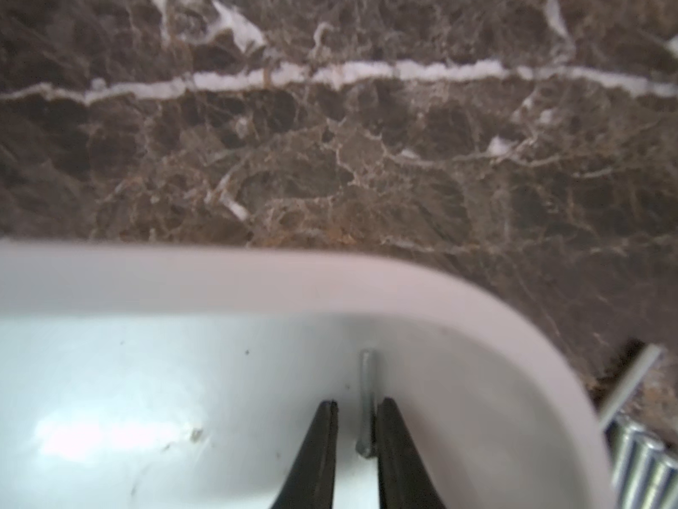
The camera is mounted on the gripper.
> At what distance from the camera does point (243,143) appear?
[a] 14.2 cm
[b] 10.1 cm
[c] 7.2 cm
b
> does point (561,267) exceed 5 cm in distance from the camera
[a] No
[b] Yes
b
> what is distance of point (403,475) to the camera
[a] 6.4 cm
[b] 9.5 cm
a
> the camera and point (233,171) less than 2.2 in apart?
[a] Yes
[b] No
b
